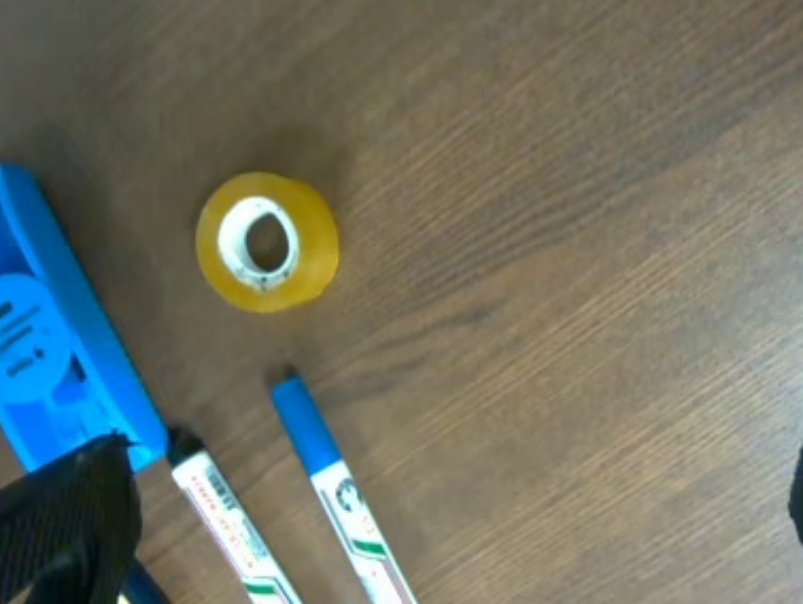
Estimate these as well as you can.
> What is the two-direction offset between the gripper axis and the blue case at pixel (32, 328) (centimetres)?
The sideways and vertical offset from the gripper's axis to the blue case at pixel (32, 328) is 18.3 centimetres left and 8.8 centimetres down.
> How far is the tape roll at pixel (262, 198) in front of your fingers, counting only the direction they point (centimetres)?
Approx. 18.2 centimetres.
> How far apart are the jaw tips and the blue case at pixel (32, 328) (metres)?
0.262 metres from the fingertips.
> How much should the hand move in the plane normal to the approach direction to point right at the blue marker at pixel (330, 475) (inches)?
The in-plane displacement from the gripper axis to the blue marker at pixel (330, 475) amounts to 2.2 inches left and 5.3 inches down.
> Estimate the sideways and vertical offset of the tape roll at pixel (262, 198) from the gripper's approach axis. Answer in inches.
To line the gripper up with the tape roll at pixel (262, 198) in its own frame, it should move 3.4 inches left and 1.4 inches down.
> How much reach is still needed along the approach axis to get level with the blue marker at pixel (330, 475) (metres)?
0.134 metres more.
